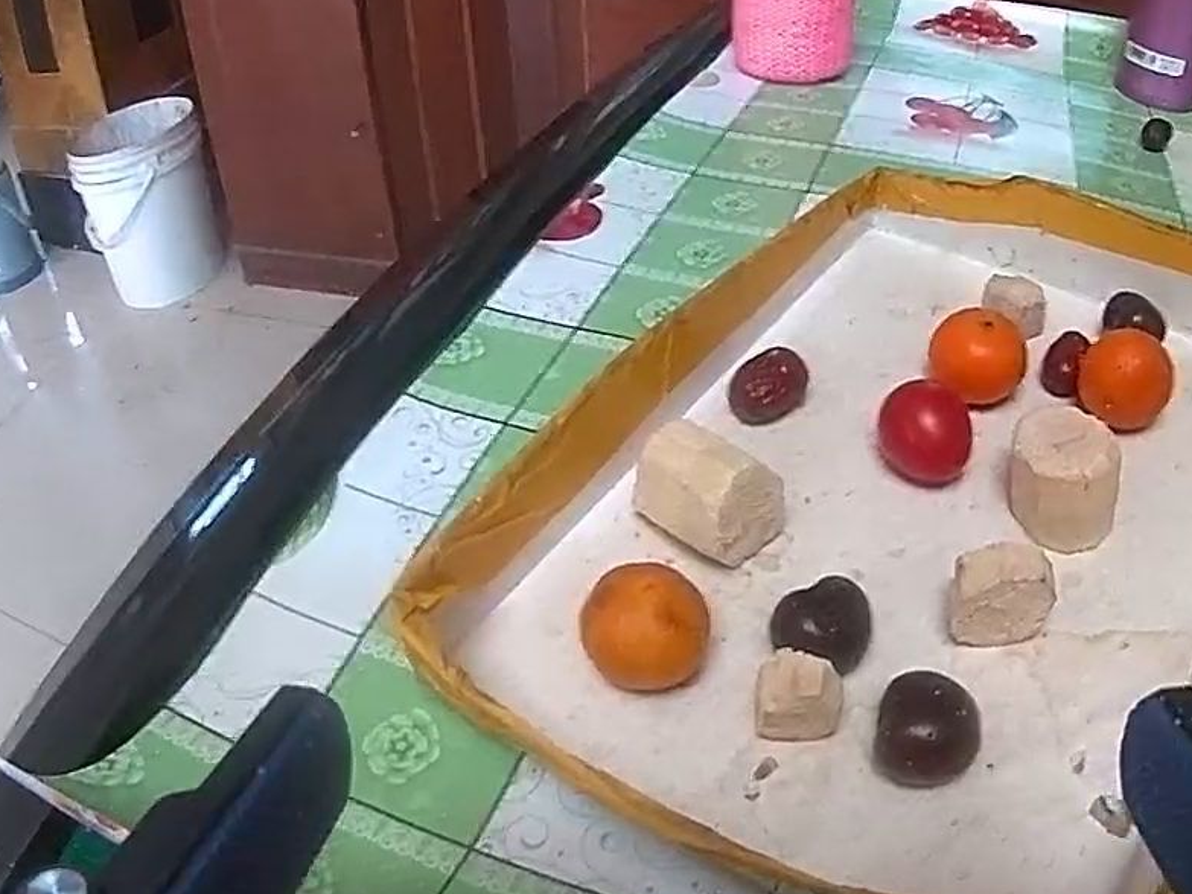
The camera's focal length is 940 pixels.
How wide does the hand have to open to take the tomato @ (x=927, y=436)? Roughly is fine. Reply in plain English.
Something like 31 mm.
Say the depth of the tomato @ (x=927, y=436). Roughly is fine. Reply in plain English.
279 mm.
